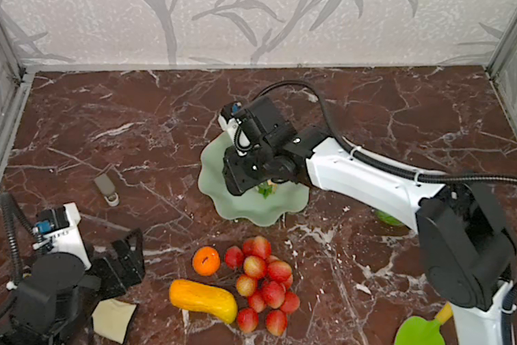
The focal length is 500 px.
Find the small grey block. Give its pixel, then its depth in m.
(107, 187), 0.986 m
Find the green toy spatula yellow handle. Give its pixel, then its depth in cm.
(420, 342), 83.6 cm
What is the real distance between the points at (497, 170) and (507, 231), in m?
0.565
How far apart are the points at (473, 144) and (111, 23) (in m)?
0.858
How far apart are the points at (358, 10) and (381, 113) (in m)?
0.242
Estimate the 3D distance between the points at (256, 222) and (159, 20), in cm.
53.6
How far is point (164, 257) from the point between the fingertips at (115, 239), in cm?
19.1
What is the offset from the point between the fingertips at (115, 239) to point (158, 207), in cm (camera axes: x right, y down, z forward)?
3.1, -0.5, 23.4
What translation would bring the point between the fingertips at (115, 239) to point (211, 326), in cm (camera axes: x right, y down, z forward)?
14.2, 17.0, 8.9
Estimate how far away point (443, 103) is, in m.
1.181
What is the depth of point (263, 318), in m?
0.844
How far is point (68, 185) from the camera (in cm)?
103.2
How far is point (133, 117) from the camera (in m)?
1.149
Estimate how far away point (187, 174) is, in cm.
105.0
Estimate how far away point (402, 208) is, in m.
0.572
